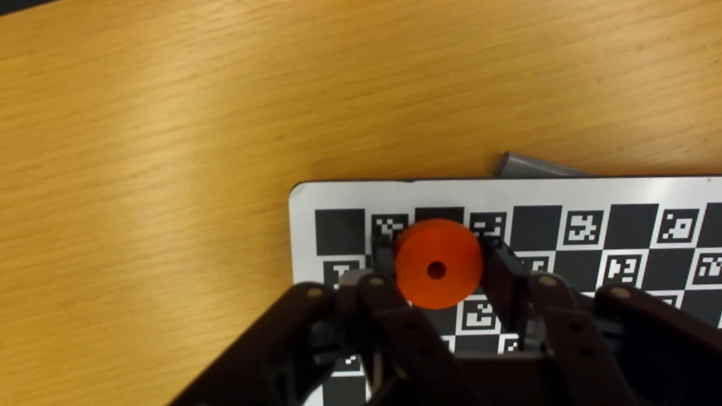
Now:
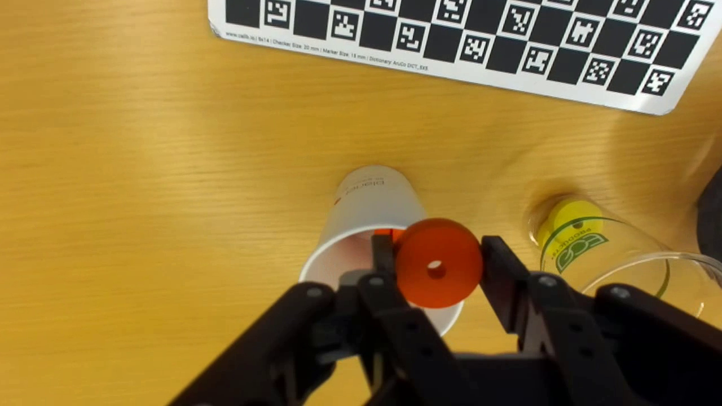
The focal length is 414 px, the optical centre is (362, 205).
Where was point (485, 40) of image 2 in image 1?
out of view
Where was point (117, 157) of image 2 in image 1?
out of view
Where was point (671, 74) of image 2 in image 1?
out of view
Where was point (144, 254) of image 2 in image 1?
out of view
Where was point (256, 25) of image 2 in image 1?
out of view
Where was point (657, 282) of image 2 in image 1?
out of view
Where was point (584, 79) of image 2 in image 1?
out of view
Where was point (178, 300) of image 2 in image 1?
out of view
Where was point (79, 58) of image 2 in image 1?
out of view
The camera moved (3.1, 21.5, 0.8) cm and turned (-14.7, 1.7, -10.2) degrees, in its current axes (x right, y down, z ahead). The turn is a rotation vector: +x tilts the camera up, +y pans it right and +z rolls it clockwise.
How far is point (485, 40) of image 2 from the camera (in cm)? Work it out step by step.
Same point in image 1: out of view, so can't triangulate
Depth by eye ≈ 24.9 cm
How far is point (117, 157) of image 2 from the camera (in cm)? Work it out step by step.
Same point in image 1: out of view, so can't triangulate
Depth by eye ≈ 29.5 cm
